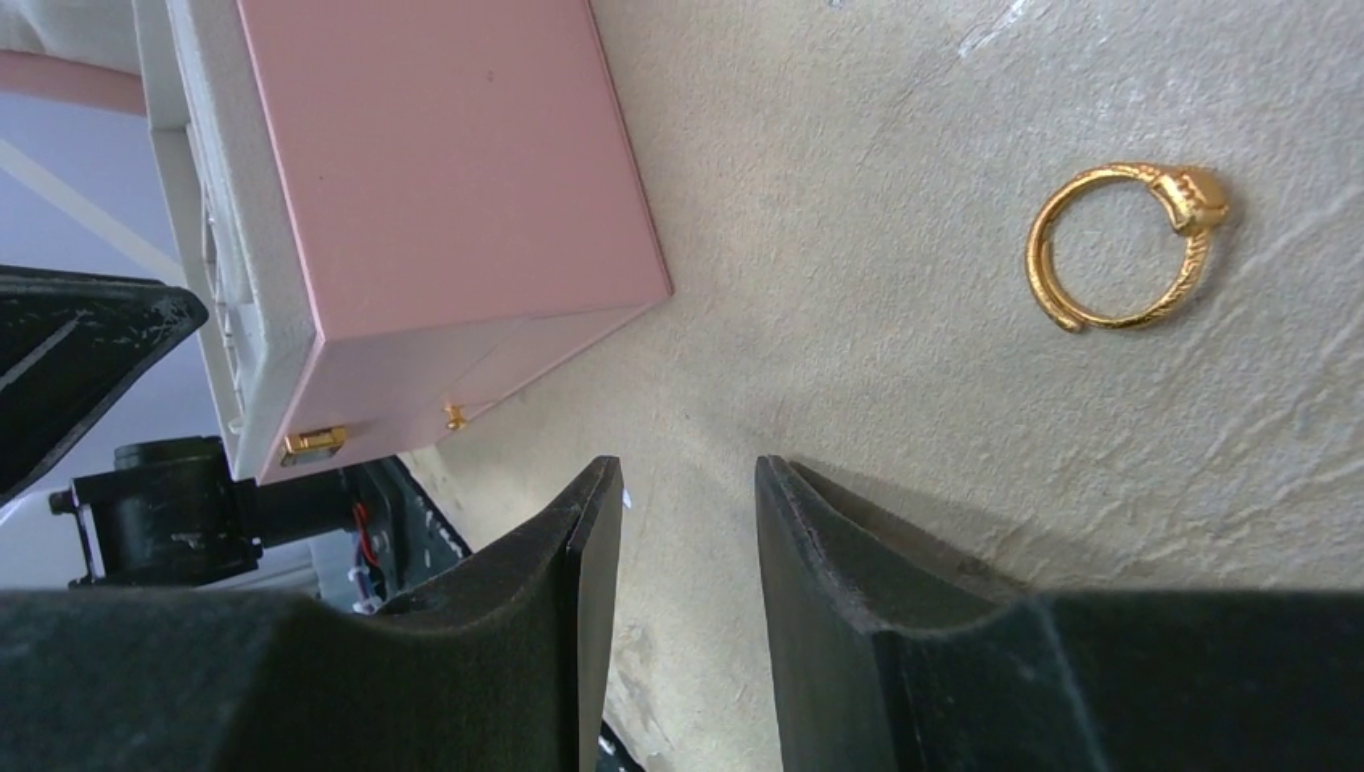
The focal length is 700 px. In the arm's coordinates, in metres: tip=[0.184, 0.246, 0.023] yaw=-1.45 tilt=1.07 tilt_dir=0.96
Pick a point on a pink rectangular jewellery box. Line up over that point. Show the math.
Pink rectangular jewellery box: pixel (419, 245)
Where the gripper would land: (746, 452)
Offset right in the image ≈ -0.029 m
Offset up in the image ≈ 0.047 m
Image right, in the arm's axes = (cos(yaw), sin(yaw)) = (cos(-1.45), sin(-1.45)) = (0.121, -0.993)
Image up, in the arm's axes = (-sin(yaw), cos(yaw)) = (0.993, 0.121)
Move = offset right × image right + offset up × image up = -0.029 × (0.121, -0.993) + 0.047 × (0.993, 0.121) = (0.043, 0.034) m
Target = tip + move = (0.184, 0.246) + (0.043, 0.034) = (0.227, 0.280) m
Distance to move = √(0.043² + 0.034²) = 0.055 m
Lined up to begin with (within 0.02 m)? 0.055 ≥ 0.02, so no
